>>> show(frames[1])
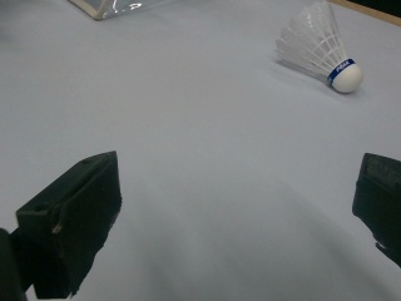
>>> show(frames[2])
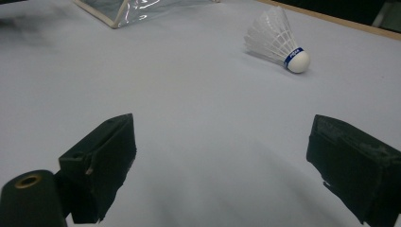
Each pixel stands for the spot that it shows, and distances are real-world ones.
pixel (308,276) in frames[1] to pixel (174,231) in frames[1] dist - 7.4 centimetres
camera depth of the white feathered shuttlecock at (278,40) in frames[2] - 24.3 centimetres
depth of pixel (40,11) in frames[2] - 40.3 centimetres
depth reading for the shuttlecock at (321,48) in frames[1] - 23.6 centimetres
